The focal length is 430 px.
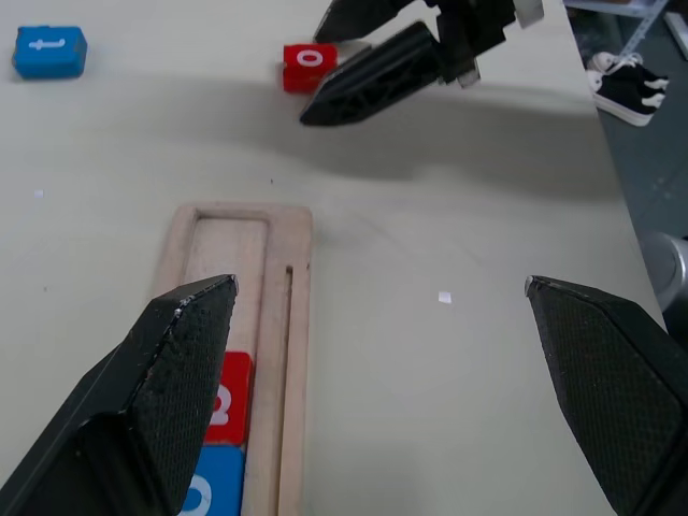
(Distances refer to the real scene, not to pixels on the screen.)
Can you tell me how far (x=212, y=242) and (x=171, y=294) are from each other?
105 millimetres

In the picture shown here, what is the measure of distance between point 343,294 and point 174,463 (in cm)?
11.5

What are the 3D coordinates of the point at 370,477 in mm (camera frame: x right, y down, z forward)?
(9, 74, 142)

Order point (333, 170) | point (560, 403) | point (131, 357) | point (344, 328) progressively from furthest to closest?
point (333, 170) > point (344, 328) > point (560, 403) > point (131, 357)

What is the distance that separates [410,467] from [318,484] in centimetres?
3.2

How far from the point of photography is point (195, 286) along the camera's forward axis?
0.296 ft

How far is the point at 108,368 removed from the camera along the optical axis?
62 millimetres

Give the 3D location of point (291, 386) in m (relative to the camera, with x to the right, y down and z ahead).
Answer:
(-0.019, 0.046, 0.152)

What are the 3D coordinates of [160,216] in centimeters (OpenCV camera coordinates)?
(-8.2, -1.9, 19.0)

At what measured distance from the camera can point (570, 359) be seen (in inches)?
3.24

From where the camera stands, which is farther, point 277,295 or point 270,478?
point 277,295

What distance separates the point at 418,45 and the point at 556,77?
0.412ft

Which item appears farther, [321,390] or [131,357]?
[321,390]

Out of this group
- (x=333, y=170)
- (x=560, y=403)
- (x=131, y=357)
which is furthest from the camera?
(x=333, y=170)

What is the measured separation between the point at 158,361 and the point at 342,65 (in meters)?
0.176

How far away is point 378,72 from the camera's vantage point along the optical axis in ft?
0.610

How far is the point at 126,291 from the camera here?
0.171 m

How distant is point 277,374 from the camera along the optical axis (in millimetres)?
154

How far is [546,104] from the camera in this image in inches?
9.57

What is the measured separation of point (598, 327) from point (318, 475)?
4.14 inches

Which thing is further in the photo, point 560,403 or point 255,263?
point 255,263

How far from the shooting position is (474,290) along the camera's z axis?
0.600ft

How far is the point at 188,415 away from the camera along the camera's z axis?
73 millimetres
